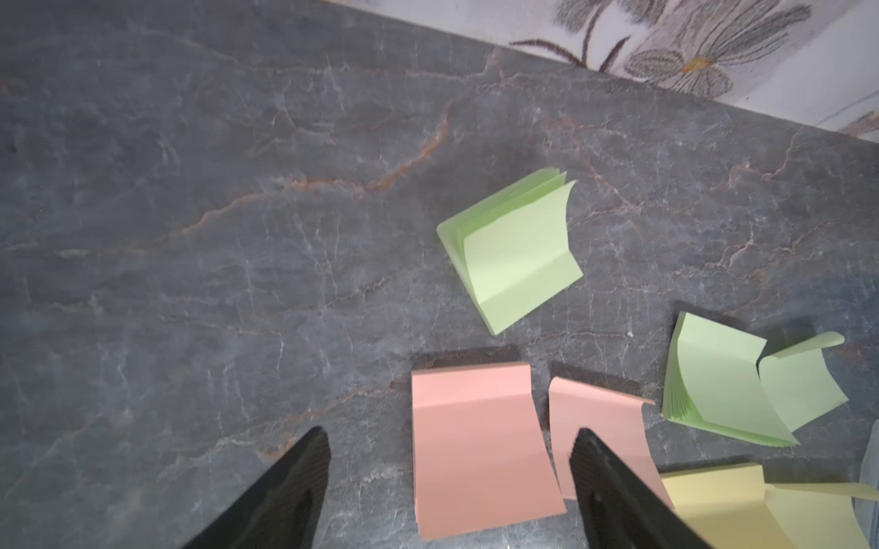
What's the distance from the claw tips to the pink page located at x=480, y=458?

roughly 8.4 cm

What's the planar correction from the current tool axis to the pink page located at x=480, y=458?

right by 1.9 cm, down by 7.0 cm

